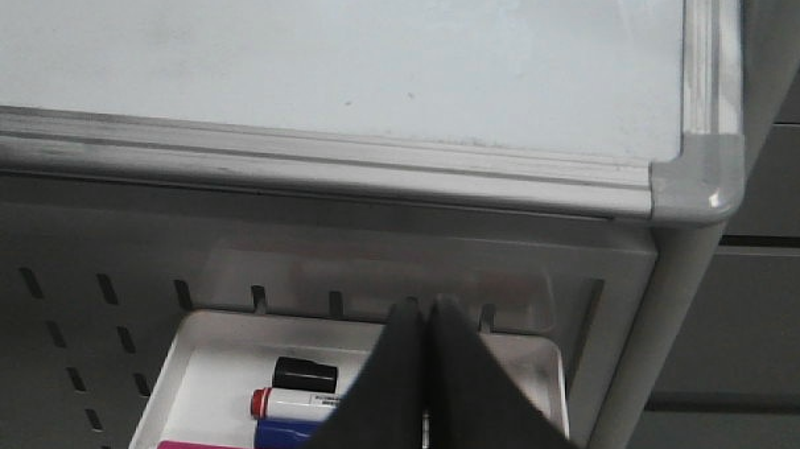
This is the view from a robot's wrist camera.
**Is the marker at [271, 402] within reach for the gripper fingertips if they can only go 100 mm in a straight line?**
no

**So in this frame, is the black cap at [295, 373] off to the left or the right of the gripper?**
left

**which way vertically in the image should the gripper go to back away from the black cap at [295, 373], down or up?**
up

